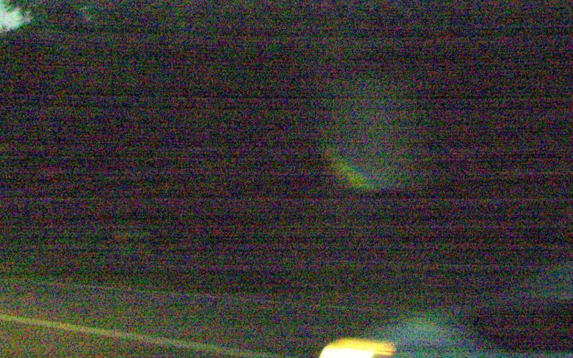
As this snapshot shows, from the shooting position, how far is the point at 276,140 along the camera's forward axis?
1912 centimetres

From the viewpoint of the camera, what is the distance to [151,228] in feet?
70.8

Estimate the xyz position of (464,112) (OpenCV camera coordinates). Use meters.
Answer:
(4.65, -1.68, 14.93)

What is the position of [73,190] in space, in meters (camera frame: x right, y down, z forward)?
(-8.85, 0.55, 26.46)

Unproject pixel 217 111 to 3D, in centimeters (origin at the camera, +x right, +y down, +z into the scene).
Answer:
(-229, -221, 2105)

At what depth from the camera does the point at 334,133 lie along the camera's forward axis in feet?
40.2

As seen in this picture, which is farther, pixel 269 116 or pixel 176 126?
pixel 176 126

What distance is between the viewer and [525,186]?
13295 mm

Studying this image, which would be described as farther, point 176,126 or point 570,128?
point 176,126

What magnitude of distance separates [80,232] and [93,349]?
48.4ft

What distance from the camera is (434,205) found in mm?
14838

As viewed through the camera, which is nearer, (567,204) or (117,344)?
(117,344)

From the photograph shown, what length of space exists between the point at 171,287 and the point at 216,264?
1277 millimetres

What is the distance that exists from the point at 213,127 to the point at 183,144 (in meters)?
1.73

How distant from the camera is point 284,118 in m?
18.9

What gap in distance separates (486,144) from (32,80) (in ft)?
77.9

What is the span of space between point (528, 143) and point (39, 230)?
21097 mm

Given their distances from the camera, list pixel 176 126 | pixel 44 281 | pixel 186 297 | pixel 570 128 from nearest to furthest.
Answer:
pixel 186 297, pixel 570 128, pixel 44 281, pixel 176 126

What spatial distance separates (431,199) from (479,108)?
2.56m

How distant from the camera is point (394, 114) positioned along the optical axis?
44.5 feet

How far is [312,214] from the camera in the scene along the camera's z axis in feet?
57.3

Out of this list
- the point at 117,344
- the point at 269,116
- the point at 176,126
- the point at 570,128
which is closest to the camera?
the point at 117,344

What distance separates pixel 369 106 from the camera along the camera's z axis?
42.2ft
